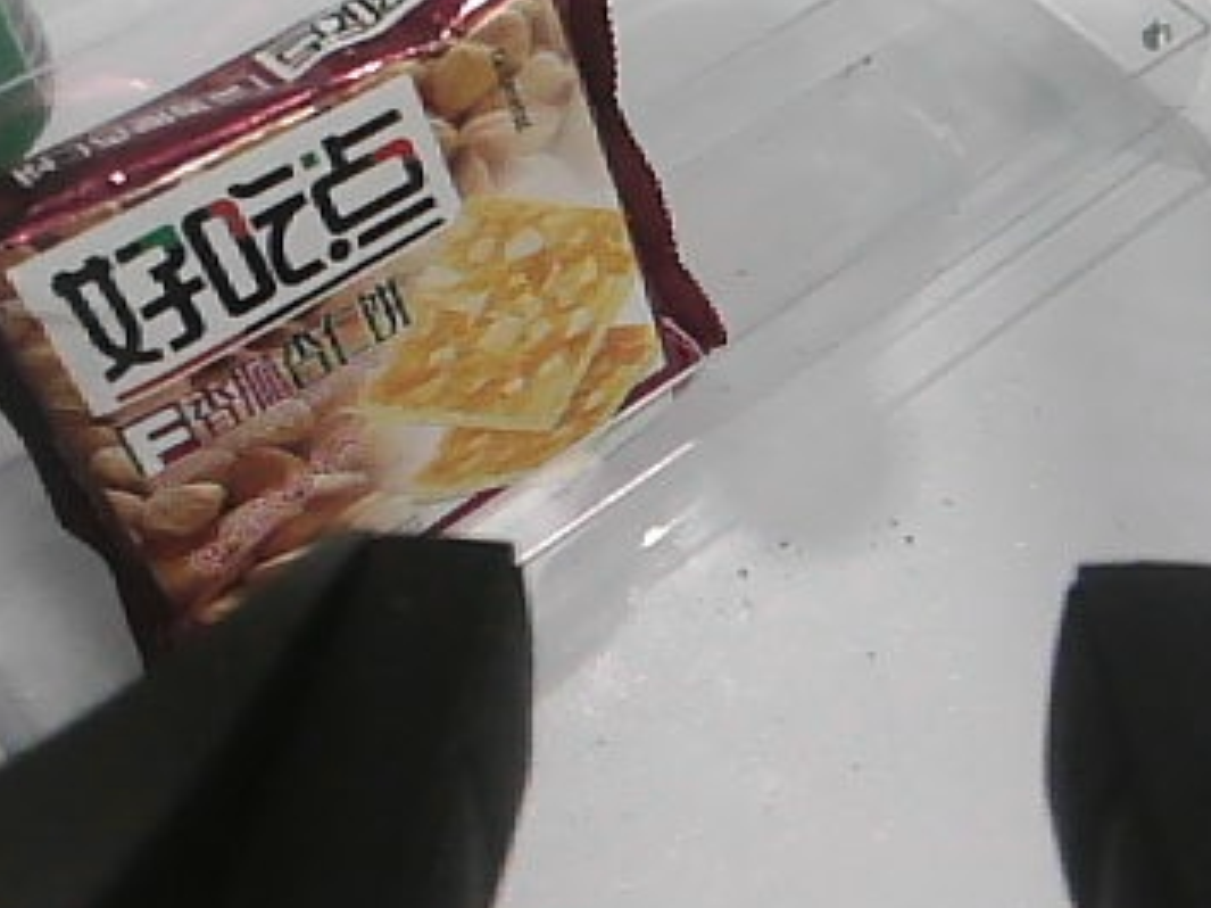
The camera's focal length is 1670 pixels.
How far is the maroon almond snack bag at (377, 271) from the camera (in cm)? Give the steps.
True size ≈ 13.5 cm
Edges: (29, 444), (631, 146)
Size in the image = sqrt((631 - 29)^2 + (444 - 146)^2) = 672 px
Distance from the camera = focal length * true size / size in the image = 1670 * 13.5 / 672 = 33.5 cm
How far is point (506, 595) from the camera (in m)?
0.11
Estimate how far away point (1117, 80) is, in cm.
50.1
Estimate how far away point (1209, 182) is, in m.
0.48
